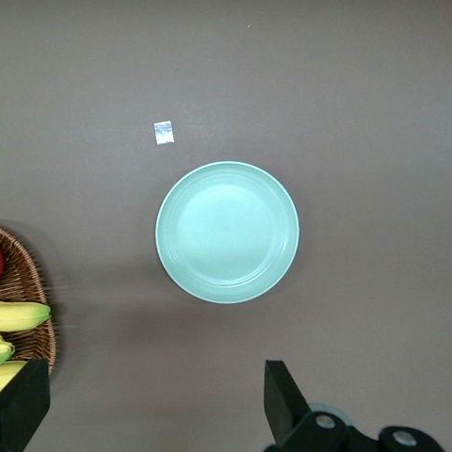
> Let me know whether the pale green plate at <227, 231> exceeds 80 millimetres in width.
Yes
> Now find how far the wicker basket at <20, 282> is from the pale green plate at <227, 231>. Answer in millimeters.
~301 millimetres
